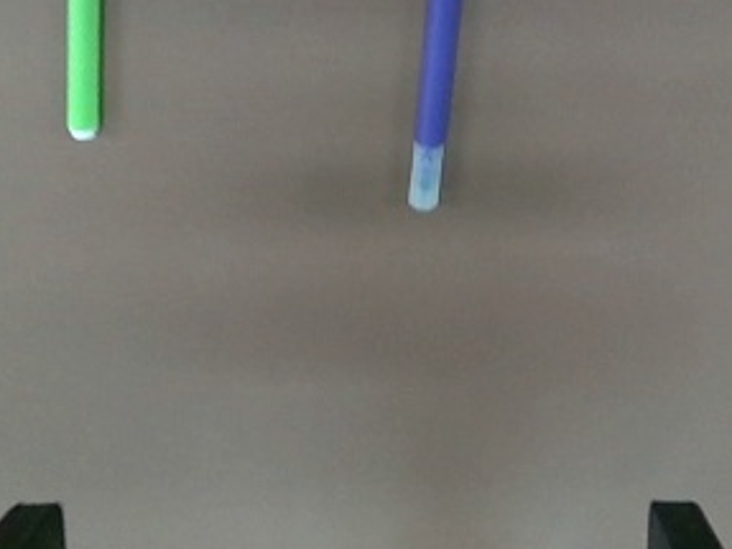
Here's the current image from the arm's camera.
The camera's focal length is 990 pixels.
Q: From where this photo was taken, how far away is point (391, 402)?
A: Approximately 586 millimetres.
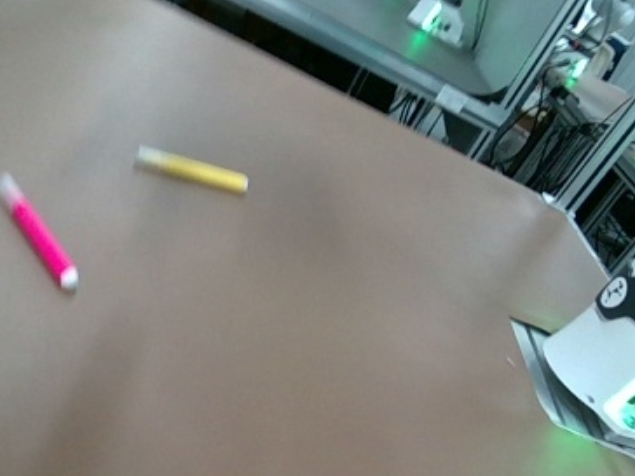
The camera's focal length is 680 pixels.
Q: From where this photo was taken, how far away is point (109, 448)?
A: Approximately 417 millimetres.
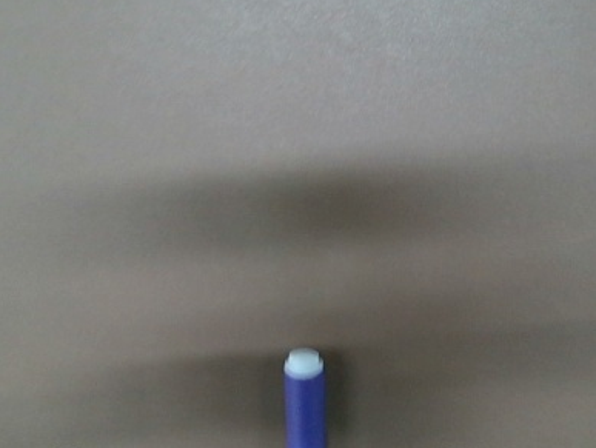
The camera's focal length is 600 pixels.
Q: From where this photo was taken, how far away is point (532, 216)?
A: Approximately 216 millimetres.
